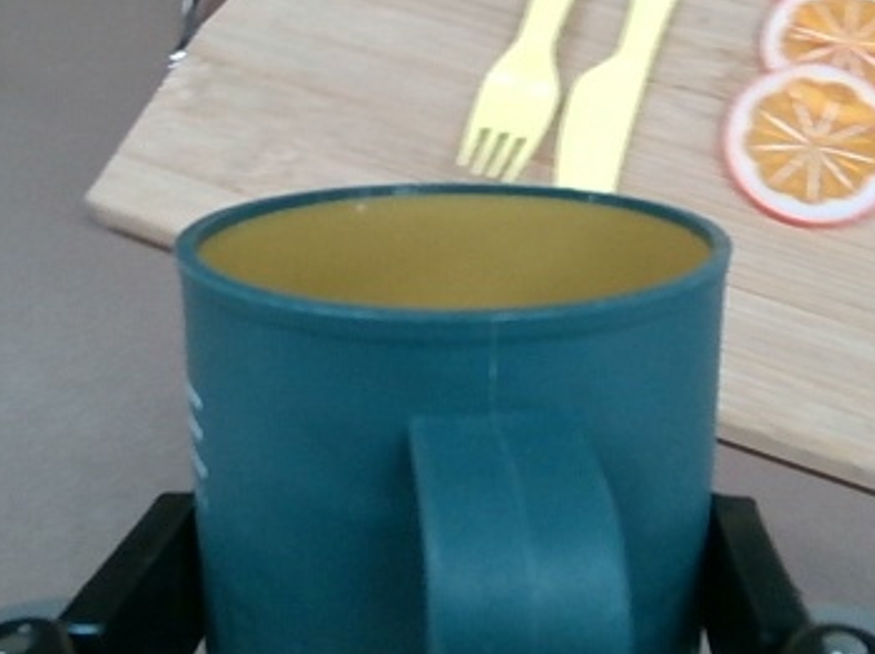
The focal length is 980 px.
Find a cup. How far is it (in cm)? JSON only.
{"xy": [455, 377], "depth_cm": 10.5}
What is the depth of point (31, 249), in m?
0.325
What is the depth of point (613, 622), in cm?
9.3
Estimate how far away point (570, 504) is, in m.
0.098
